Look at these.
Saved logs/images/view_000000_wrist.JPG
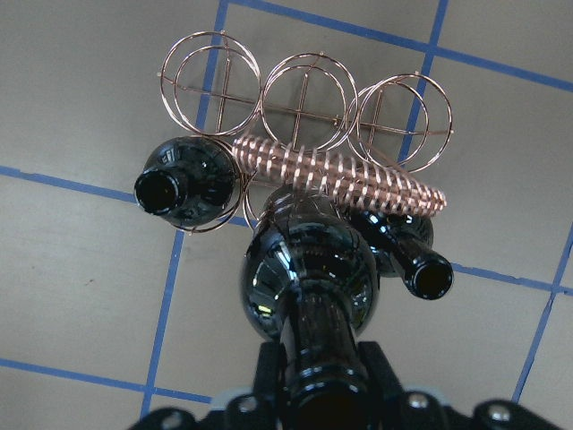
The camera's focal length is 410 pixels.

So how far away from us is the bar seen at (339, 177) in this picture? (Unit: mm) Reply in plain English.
Depth: 164 mm.

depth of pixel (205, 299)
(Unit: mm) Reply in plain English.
Close to 511 mm.

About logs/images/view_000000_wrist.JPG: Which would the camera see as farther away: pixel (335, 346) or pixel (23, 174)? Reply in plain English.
It's pixel (23, 174).

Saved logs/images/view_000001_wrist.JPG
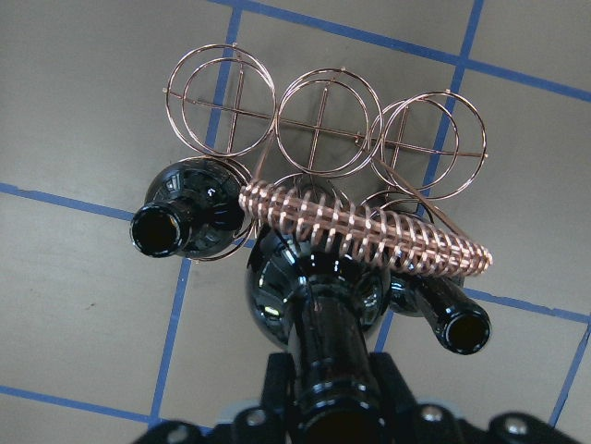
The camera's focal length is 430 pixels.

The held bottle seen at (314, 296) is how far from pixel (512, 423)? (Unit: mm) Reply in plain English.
83 mm or so.

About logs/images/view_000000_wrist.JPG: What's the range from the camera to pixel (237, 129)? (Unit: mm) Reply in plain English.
Maybe 455 mm.

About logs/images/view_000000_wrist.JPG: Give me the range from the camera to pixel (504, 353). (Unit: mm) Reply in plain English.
Roughly 544 mm.

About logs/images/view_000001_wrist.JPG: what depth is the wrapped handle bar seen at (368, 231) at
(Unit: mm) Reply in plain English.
Roughly 142 mm.

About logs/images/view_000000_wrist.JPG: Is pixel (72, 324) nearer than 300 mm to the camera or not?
No.

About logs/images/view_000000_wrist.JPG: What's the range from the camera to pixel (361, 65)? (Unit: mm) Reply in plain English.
Depth: 470 mm.

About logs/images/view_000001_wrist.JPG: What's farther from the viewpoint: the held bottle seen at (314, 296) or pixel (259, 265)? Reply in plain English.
That would be pixel (259, 265).

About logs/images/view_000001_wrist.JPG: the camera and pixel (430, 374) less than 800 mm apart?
Yes.

